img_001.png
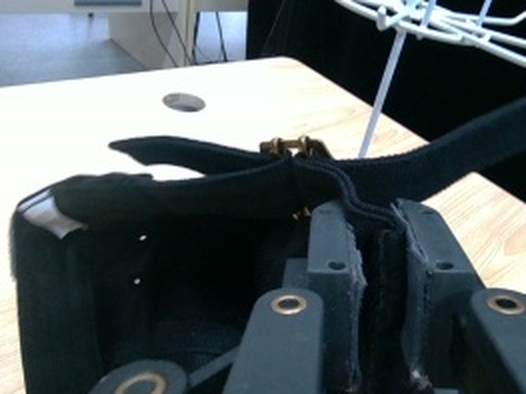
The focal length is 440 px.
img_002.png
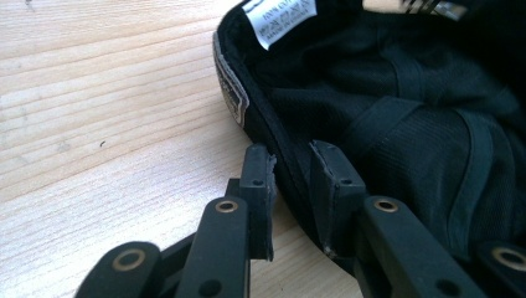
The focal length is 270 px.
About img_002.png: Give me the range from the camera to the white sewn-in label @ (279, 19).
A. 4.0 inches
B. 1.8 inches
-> A
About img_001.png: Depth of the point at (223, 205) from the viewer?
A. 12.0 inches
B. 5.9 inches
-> B
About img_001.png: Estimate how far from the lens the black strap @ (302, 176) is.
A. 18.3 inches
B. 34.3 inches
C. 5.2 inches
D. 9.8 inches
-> C
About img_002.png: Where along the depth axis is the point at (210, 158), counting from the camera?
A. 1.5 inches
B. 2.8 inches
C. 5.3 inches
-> C
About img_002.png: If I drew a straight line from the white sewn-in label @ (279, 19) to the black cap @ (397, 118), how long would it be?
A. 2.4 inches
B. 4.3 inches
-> A
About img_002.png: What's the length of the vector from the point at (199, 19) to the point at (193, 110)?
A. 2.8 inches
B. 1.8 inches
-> A
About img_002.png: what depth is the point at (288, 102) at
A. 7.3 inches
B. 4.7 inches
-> B
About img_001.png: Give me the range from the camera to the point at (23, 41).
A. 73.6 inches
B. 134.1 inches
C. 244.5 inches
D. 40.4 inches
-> A
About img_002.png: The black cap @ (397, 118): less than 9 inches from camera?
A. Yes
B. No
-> A
